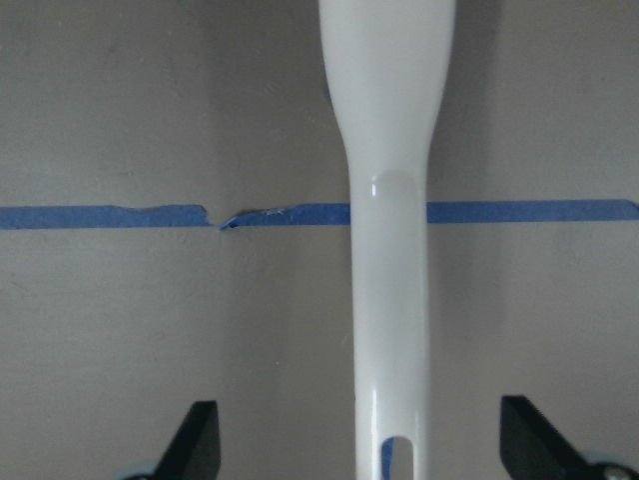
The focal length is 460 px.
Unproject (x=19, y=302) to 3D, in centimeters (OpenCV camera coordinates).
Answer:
(-13.5, 2.7, 20.8)

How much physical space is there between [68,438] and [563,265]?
25.9 cm

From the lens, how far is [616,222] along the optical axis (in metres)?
0.208

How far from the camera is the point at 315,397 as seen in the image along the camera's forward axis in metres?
0.235

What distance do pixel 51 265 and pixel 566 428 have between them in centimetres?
27.1

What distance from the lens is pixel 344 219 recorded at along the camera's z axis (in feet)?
0.658

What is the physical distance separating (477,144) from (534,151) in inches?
0.98

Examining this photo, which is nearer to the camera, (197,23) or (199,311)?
(197,23)

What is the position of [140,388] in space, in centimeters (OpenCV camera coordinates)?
(-8.9, 7.2, 22.7)

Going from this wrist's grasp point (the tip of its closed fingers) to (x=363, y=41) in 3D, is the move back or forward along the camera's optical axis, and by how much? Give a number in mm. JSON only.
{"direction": "back", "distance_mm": 22}

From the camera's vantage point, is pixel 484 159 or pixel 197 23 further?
pixel 484 159

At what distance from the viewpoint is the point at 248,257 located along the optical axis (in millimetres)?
205

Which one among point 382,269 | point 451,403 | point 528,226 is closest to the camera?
point 382,269

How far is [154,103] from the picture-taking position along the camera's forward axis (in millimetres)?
180

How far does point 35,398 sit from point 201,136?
0.513ft

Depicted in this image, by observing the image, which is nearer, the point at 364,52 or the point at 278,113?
the point at 364,52

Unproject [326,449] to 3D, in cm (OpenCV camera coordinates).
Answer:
(0.3, 11.1, 24.8)

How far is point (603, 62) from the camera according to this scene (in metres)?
0.182

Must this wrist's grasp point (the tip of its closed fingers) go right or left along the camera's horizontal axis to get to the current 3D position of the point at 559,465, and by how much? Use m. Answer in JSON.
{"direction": "right", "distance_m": 0.045}

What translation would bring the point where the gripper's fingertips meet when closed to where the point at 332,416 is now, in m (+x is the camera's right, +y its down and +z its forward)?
(-0.006, 0.033, 0.079)

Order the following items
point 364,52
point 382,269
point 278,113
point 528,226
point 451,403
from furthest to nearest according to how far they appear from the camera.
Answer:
point 451,403
point 528,226
point 278,113
point 382,269
point 364,52

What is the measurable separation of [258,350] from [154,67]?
132 mm

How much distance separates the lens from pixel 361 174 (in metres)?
0.159

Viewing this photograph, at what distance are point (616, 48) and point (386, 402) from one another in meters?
0.163

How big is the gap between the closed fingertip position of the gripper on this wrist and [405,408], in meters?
0.024

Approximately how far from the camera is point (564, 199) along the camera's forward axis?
0.202 metres

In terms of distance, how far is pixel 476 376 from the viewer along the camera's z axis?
0.771 ft
